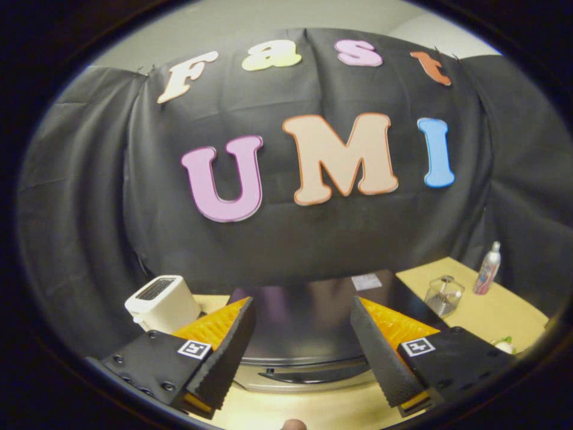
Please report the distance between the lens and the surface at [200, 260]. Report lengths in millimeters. 679 mm
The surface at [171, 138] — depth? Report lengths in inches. 23.7 in
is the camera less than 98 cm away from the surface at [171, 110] yes
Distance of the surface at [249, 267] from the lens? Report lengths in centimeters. 66.9 cm
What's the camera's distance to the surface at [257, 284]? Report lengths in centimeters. 68.3 cm
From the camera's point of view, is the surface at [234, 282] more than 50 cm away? yes
